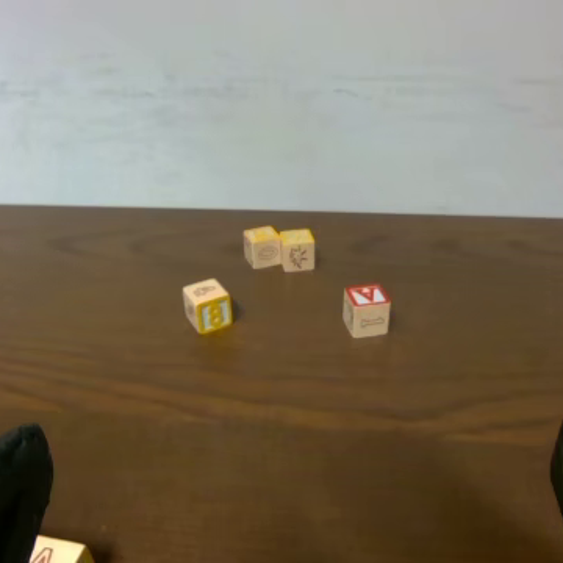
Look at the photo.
Prompt: Test item: indicate whether the pale block at x=207, y=297 is located left or right of the gripper.
Response: Left.

